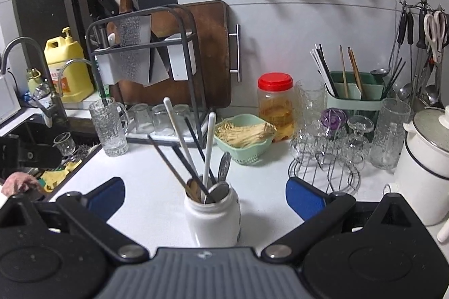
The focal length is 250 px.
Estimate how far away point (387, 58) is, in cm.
53.5
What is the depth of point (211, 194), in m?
0.35
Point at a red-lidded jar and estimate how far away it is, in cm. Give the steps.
Pixel: (275, 107)
Endpoints: (274, 72), (277, 141)
Size in pixels = √((277 − 274)² + (141 − 72)²) = 69 px
Actual size ≈ 18.4 cm
Depth = focal length × actual size / size in pixels = 250 × 18.4 / 69 = 66.7 cm
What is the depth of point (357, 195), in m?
0.44
